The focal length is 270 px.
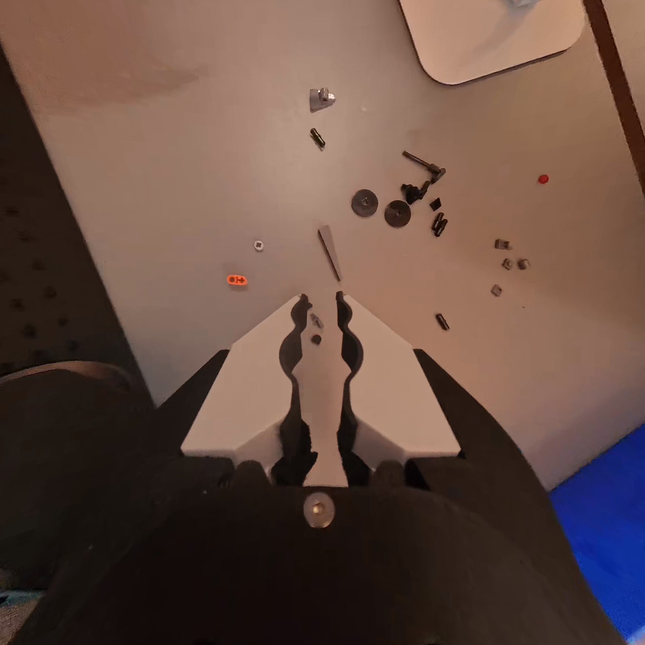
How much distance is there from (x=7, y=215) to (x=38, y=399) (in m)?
0.15

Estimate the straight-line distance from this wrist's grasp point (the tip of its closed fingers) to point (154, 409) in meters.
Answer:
0.18

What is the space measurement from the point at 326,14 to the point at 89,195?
254 mm

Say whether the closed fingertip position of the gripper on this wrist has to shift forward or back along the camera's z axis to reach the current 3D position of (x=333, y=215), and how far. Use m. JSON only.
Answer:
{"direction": "forward", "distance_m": 0.087}

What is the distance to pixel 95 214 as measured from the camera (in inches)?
8.65

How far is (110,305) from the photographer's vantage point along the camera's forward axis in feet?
0.72

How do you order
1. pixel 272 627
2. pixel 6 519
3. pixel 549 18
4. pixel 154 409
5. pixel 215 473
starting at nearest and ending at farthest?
1. pixel 272 627
2. pixel 215 473
3. pixel 6 519
4. pixel 154 409
5. pixel 549 18

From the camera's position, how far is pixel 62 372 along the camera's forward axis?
0.503 ft

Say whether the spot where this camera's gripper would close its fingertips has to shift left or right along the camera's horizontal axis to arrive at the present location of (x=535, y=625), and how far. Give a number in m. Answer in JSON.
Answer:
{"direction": "right", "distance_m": 0.029}

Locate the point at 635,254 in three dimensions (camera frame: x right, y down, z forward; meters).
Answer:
(0.309, -0.068, 0.267)

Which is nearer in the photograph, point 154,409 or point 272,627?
point 272,627

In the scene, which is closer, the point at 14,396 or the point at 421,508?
the point at 421,508

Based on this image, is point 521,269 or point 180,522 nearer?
point 180,522

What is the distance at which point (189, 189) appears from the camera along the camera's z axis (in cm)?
22.7

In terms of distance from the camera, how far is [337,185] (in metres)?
0.24

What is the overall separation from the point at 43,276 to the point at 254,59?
242mm

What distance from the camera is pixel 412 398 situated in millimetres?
76

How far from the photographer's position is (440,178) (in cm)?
24.8

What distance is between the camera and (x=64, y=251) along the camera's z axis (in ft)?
0.67

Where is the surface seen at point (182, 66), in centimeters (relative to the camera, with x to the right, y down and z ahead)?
(-11.6, -21.2, 22.5)

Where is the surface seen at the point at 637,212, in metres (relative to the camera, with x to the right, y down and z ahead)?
(0.311, -0.109, 0.267)

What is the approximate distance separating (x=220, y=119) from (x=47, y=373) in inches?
8.86

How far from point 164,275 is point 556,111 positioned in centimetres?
39.1

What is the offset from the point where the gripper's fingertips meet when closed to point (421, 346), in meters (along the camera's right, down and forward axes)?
(0.090, 0.037, 0.096)

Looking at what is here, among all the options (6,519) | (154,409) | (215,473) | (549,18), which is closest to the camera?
(215,473)

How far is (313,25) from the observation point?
0.769ft

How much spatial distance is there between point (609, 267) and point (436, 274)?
17.7cm
